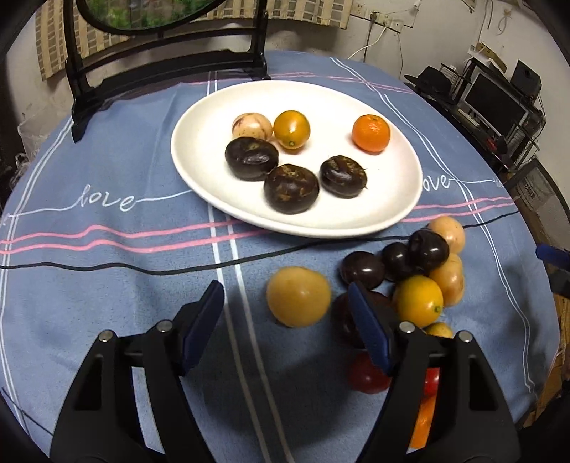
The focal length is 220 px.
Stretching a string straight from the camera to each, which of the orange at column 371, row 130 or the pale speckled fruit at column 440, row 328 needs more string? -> the orange
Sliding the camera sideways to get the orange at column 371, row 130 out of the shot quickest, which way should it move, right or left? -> left
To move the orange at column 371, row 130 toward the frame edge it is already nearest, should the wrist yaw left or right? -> left
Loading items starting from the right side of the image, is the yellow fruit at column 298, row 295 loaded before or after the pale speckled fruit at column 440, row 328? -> after
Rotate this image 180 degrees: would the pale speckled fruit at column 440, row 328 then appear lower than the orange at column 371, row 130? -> no
